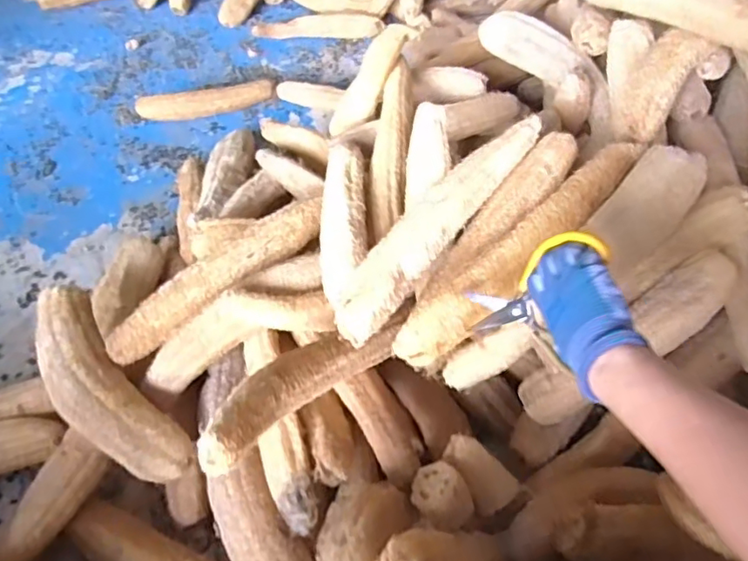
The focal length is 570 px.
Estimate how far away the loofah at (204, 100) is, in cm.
148.6
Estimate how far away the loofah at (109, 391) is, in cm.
78.3
